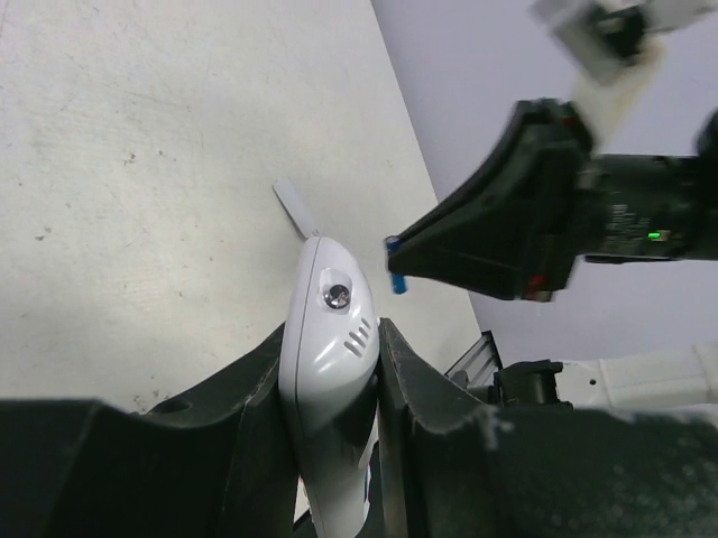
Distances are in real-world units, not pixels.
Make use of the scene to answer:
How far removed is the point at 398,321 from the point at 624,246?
335 millimetres

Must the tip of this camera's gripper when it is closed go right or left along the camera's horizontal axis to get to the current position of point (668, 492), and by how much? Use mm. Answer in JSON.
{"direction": "right", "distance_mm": 26}

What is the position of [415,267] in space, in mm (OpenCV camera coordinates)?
(37, -4, 276)

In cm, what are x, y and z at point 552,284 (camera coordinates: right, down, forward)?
(11.0, 0.6, 24.6)

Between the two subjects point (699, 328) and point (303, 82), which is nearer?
point (303, 82)

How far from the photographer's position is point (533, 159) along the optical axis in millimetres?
214

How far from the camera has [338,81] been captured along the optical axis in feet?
1.99

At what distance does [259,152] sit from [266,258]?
0.343ft

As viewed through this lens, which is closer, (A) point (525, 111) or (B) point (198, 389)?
(B) point (198, 389)

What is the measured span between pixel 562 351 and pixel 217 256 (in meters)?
0.68

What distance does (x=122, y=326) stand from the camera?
0.799ft

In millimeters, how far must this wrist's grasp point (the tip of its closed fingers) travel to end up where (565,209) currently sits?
140

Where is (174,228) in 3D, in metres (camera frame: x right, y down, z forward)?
(-0.122, -0.031, 0.293)

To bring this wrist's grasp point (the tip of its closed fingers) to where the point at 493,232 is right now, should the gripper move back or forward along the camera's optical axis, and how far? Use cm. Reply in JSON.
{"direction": "forward", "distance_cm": 9.5}

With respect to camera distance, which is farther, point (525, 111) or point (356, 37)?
point (356, 37)

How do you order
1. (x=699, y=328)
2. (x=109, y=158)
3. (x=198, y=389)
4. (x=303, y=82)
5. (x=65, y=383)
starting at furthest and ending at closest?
1. (x=699, y=328)
2. (x=303, y=82)
3. (x=109, y=158)
4. (x=65, y=383)
5. (x=198, y=389)

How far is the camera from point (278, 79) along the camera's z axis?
469 mm

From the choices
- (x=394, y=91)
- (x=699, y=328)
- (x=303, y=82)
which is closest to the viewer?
(x=303, y=82)

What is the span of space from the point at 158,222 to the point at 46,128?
77 millimetres

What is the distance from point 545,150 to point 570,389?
0.36 meters

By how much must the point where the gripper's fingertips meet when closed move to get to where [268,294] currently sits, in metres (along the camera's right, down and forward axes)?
(-0.066, -0.001, 0.205)

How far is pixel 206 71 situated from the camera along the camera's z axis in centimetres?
37.1

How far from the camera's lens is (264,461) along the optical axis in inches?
3.12

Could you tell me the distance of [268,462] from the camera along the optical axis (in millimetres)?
84

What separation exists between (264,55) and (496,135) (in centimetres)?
49.6

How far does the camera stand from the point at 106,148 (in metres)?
0.27

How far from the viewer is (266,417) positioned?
0.08 meters
